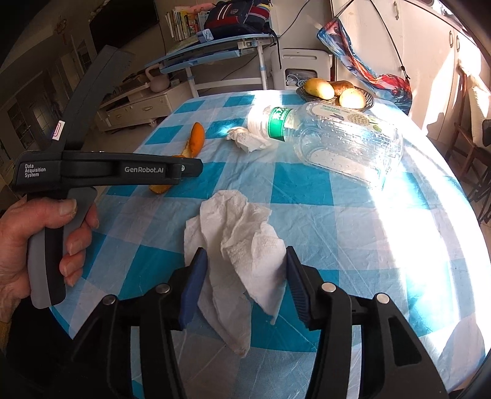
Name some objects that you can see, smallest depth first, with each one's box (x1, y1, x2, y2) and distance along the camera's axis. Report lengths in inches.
1. crumpled white tissue: [184, 190, 286, 357], 4.2 in
2. clear plastic bottle: [260, 102, 403, 188], 5.1 in
3. crumpled white tissue: [226, 104, 277, 153], 7.8 in
4. dark woven basket: [296, 86, 374, 111], 11.1 in
5. blue folding desk: [145, 34, 273, 98], 29.5 in
6. white tv cabinet: [95, 81, 193, 131], 51.3 in

